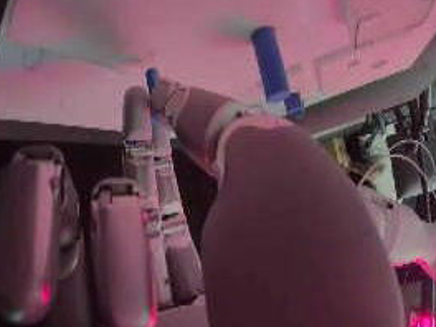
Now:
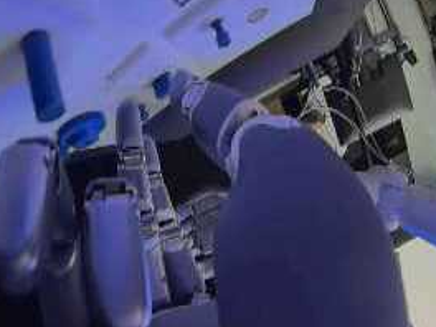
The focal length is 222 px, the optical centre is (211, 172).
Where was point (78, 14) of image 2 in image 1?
[285, 25]
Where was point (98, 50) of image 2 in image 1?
hidden
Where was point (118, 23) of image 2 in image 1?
[299, 43]
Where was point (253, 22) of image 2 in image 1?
[372, 68]
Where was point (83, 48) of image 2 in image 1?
hidden
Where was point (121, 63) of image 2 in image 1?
hidden
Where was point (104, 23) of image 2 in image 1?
[293, 39]
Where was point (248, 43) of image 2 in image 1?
[357, 84]
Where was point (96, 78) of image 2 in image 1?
[254, 80]
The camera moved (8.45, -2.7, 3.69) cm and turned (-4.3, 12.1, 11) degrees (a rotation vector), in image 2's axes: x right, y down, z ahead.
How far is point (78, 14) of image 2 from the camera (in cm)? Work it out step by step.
In image 1: (285, 25)
Lens distortion: too large to triangulate
Depth by eye ~ 10.6 cm
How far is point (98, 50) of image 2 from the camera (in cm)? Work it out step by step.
In image 1: hidden, so can't triangulate
Depth by eye ~ 14.6 cm
